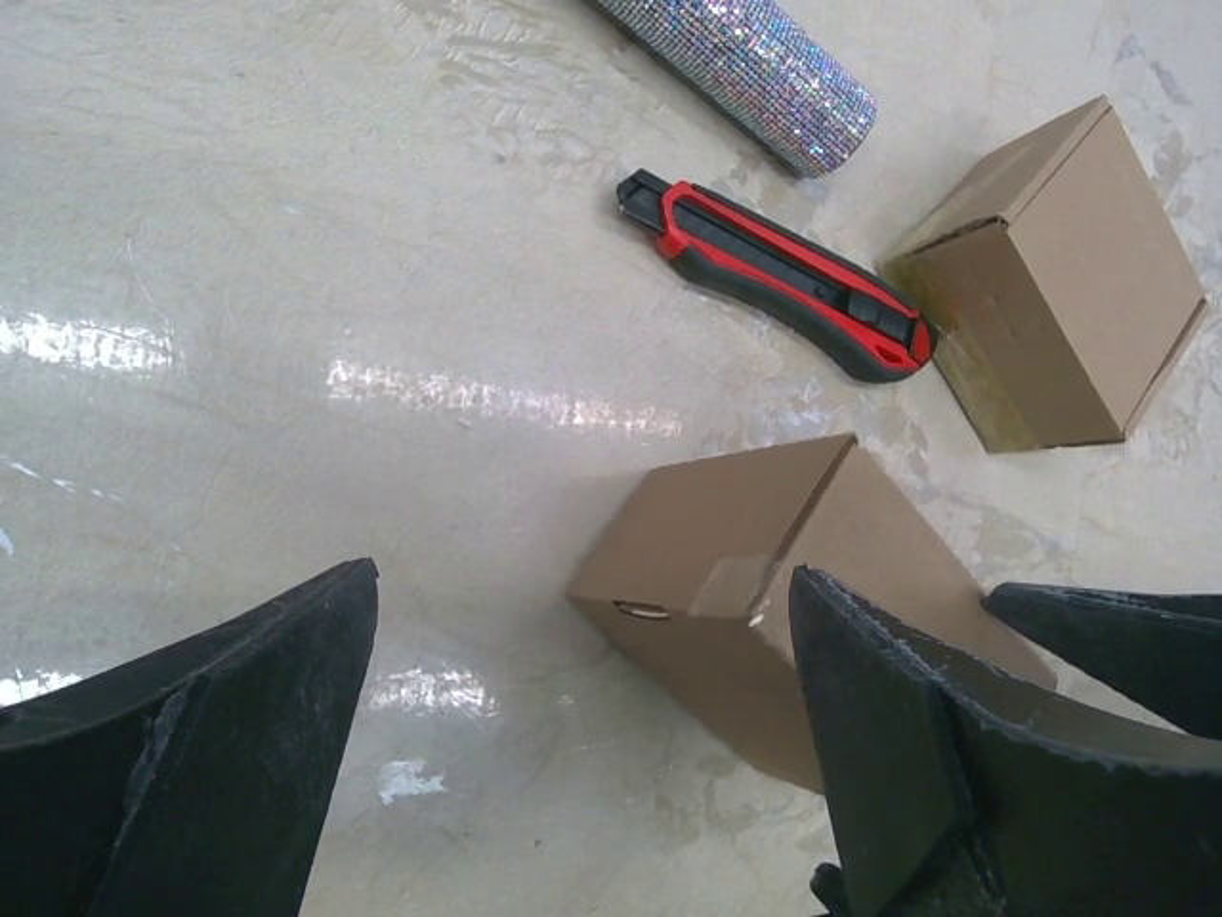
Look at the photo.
If the glittery cylinder at (736, 48) were picked up and set down at the smaller carton at (1051, 272), it would have traveled across the image to the right.
Considering only the image's vertical axis, the way the glittery cylinder at (736, 48) lies from the smaller carton at (1051, 272) is up.
